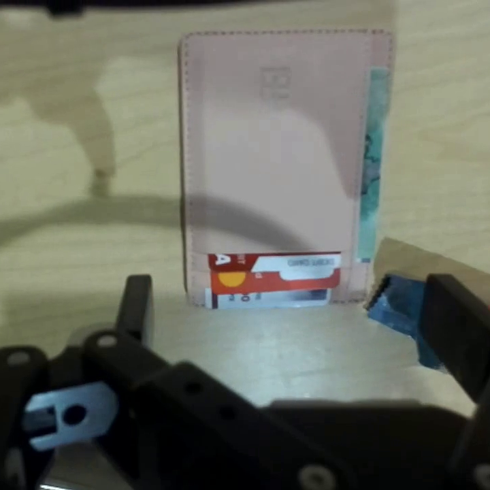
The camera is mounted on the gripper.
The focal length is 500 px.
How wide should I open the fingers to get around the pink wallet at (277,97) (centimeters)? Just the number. 7.7
